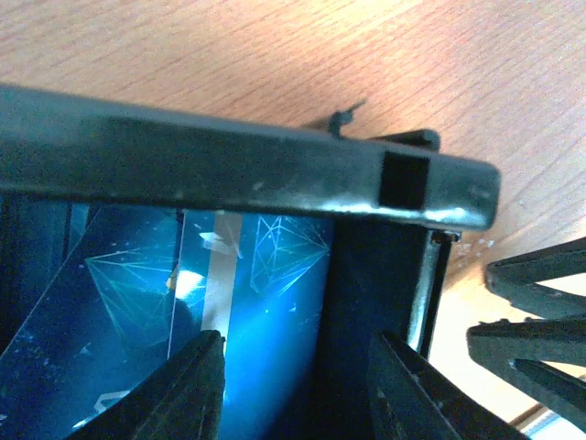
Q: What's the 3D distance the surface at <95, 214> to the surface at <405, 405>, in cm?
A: 9.0 cm.
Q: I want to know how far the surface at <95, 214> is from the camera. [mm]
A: 98 mm.
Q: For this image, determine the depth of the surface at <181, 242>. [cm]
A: 10.8 cm.
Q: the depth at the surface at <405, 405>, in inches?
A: 2.8 in.
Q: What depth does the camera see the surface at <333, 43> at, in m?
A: 0.120 m.
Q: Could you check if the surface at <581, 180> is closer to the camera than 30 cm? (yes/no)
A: Yes.
